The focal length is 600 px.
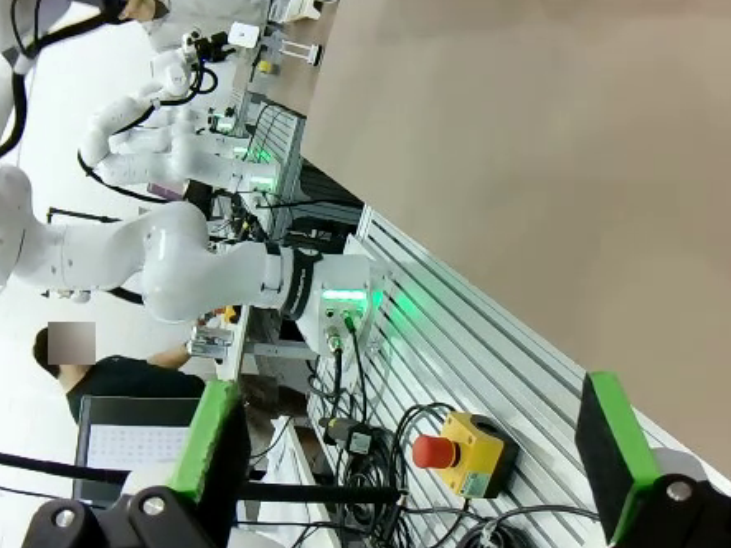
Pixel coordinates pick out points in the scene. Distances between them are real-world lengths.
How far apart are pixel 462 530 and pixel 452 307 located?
29.6 centimetres

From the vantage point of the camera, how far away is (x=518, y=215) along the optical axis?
45.6 cm

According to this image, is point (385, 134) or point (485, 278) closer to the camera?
point (485, 278)

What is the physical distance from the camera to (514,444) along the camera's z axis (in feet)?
2.079

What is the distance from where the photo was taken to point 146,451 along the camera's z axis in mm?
1196

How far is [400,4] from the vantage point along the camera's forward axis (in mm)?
785

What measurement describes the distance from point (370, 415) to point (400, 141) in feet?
1.603

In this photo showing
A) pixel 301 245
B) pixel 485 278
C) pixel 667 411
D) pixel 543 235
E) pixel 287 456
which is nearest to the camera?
pixel 667 411

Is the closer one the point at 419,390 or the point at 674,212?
the point at 674,212

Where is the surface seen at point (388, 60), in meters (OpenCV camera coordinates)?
(0.029, -0.291, 0.788)

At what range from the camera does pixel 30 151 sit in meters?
4.685

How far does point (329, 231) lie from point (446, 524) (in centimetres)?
145.8

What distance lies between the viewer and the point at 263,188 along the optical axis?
6.899 feet

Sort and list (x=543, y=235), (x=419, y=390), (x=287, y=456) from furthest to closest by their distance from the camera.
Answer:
(x=287, y=456) > (x=419, y=390) > (x=543, y=235)

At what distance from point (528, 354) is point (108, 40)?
510.6 cm

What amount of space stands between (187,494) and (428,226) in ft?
1.682

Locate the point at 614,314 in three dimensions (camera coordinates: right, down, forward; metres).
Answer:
(0.151, 0.026, 0.347)

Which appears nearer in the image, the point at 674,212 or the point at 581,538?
the point at 674,212

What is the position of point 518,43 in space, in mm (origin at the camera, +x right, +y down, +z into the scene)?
(132, -201, 490)

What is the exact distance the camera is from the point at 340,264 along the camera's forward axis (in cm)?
105.9

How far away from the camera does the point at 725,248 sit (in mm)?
276

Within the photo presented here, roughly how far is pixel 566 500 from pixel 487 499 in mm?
114

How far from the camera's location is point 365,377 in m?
1.031
